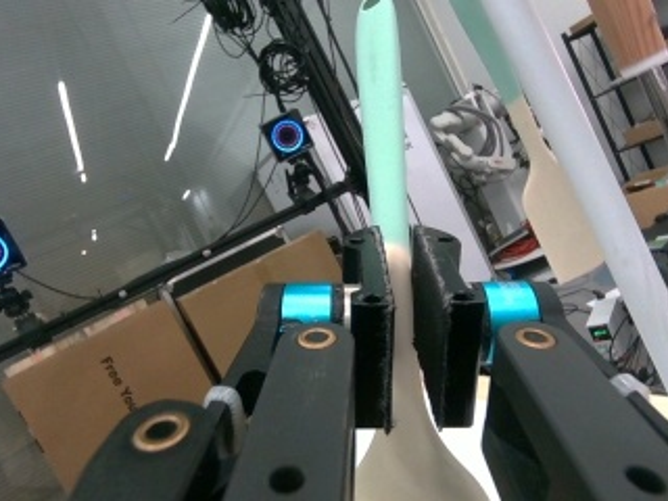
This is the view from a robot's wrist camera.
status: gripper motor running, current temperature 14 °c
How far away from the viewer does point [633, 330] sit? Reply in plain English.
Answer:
Its depth is about 1.59 m.
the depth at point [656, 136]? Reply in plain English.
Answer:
2.57 m from the camera.
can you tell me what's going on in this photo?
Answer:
a black gripper is holding a utensil with a mint green handle and a cream lower part, with cardboard, cables and cameras with glowing blue rings in the background.
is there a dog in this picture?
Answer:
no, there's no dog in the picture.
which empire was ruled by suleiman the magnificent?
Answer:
suleiman the magnificent ruled the ottoman empire.
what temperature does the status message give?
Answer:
it gives a temperature of 14 °c.
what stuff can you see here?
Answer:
gripper, utensils, cardboard, cables, cameras, shelves
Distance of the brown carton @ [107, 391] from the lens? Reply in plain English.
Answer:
It's 1.79 m away.
